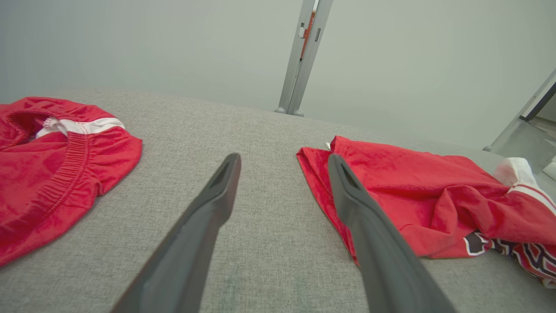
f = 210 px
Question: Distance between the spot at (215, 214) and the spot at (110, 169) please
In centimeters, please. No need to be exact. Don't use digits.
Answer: Eighteen centimetres.

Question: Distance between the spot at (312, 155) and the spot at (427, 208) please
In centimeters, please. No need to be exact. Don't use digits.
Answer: Fourteen centimetres.

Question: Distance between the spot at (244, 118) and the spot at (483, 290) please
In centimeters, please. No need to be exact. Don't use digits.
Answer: Thirty-four centimetres.

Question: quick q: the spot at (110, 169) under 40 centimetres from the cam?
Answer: Yes.

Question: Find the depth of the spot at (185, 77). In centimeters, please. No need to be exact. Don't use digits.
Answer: Sixty-three centimetres.

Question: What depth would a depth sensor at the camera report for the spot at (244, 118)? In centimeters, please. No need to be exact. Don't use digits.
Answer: Thirty-five centimetres.

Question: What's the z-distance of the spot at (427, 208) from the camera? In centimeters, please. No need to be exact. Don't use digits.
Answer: Twenty-three centimetres.

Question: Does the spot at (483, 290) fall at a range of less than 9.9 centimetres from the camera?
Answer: No.

